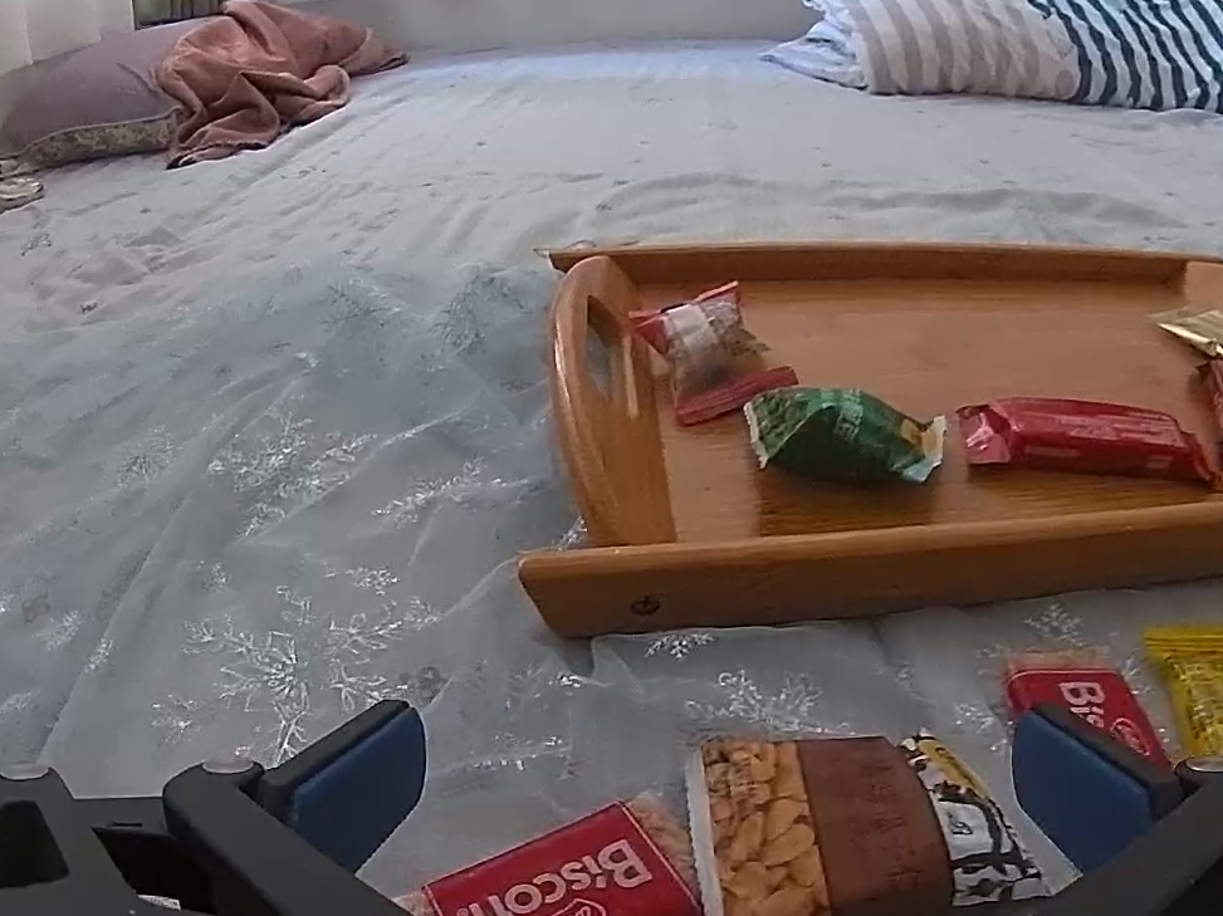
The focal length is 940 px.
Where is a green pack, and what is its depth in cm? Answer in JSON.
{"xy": [846, 435], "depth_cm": 28.4}
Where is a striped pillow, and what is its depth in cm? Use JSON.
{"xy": [909, 15], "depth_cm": 110.8}
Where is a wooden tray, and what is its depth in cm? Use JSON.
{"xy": [700, 509], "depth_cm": 29.0}
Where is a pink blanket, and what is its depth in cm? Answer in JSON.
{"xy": [253, 72], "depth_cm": 91.9}
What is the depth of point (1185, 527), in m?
0.258
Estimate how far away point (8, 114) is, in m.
0.938
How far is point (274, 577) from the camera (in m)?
0.258
